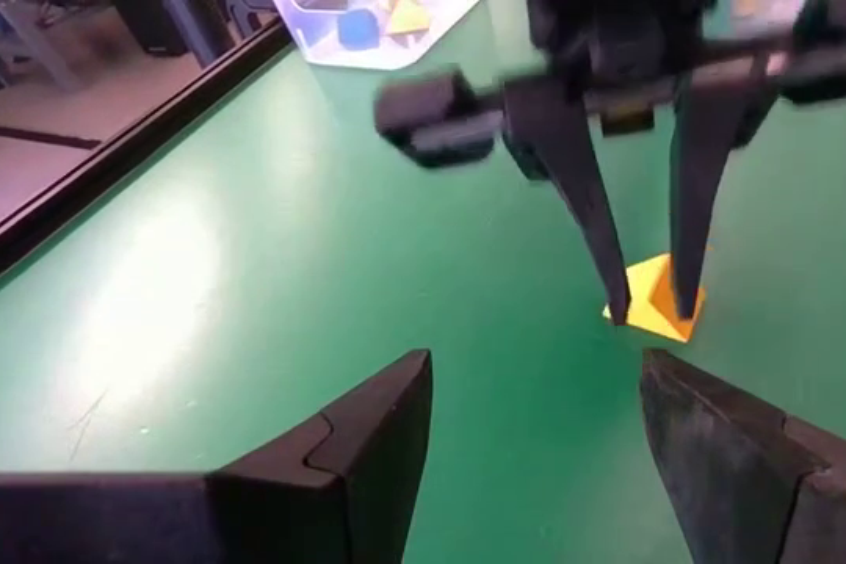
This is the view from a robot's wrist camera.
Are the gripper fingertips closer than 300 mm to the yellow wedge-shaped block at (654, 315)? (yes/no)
Yes.
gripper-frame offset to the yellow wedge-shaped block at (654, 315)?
59 mm right, 32 mm down, 109 mm forward.
